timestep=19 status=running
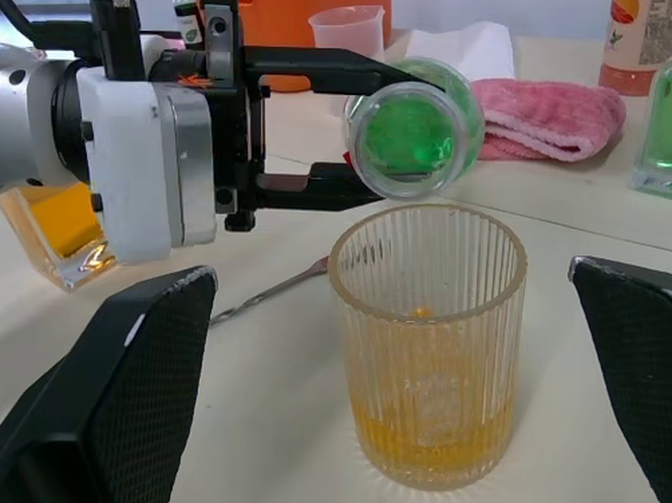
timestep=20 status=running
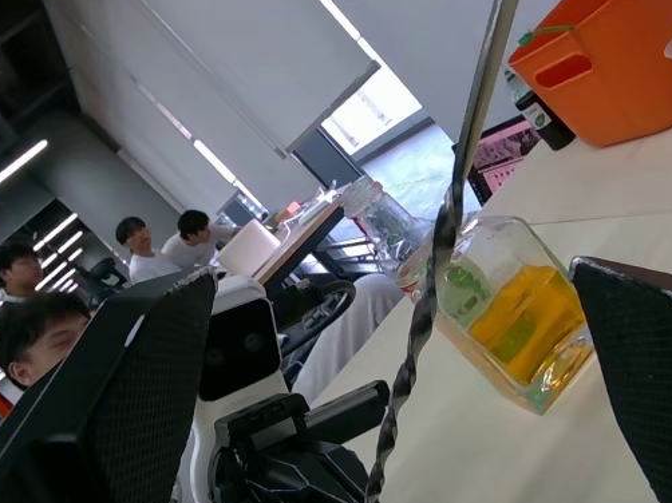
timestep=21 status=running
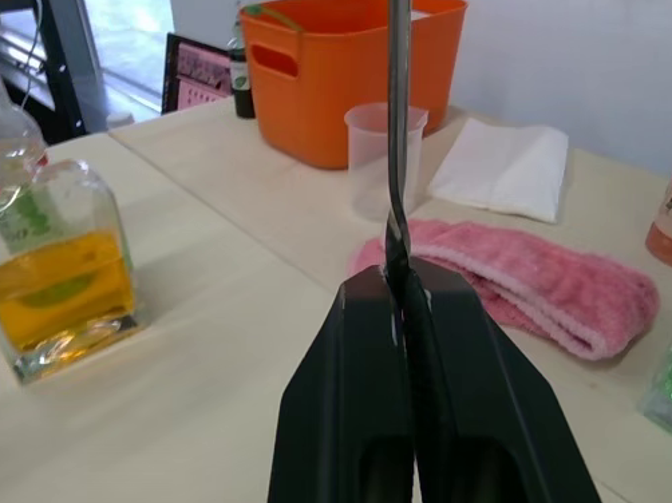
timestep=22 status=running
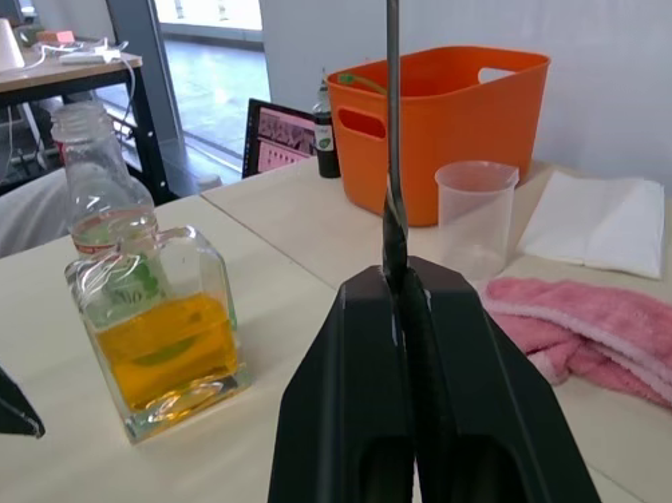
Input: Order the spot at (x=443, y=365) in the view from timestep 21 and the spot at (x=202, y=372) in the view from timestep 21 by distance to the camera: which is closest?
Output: the spot at (x=443, y=365) in the view from timestep 21
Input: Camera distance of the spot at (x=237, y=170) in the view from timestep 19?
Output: 208mm
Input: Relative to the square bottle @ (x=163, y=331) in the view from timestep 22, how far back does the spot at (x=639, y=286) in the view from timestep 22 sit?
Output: 130mm
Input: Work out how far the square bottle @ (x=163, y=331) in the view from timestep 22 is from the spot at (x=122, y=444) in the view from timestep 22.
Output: 88mm
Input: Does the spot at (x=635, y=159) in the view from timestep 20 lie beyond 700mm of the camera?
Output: no
